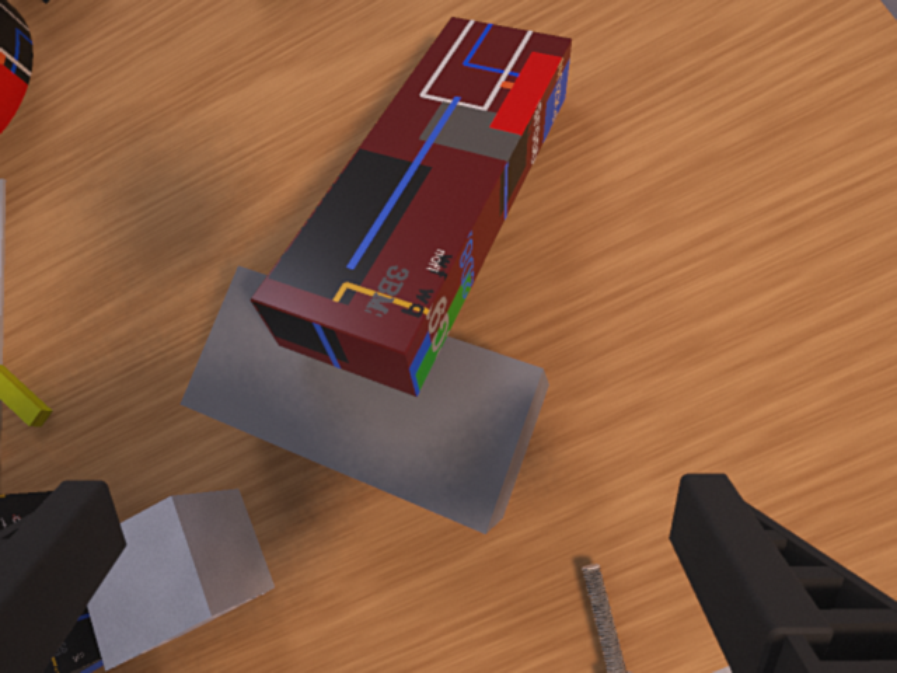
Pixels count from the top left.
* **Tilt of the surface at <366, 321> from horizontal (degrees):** 21 deg
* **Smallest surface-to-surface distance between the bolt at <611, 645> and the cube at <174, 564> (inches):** 4.3 inches
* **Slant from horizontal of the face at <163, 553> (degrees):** 0 deg
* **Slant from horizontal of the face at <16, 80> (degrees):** 84 deg
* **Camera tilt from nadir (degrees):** 16 deg
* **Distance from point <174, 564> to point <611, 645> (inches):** 5.4 inches
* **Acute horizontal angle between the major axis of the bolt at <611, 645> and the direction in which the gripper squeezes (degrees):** 79 deg
